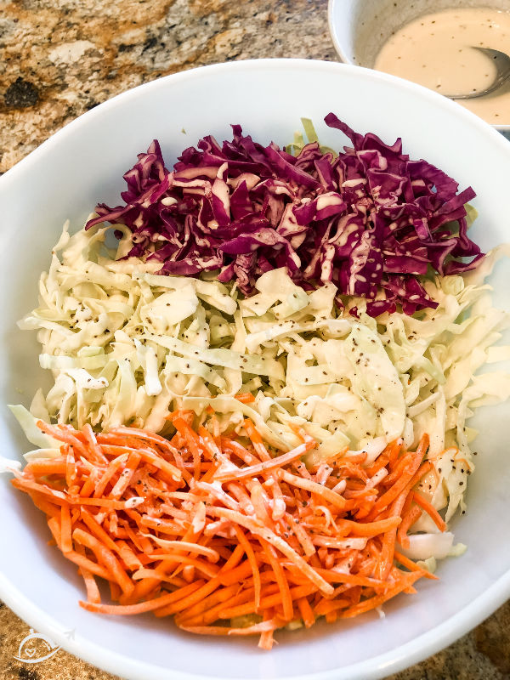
How much distance separates the camera from the shredded carrot at (230,523)? [inches] 13.6 inches
How far is the shredded red cabbage at (301,215) from me, looking through this camera? [inches] 15.8 inches
For this image, determine the depth of the surface at (427,44). [inches] 19.9 inches
I'd like the distance from the camera to the surface at (493,290). [inches] 16.4 inches
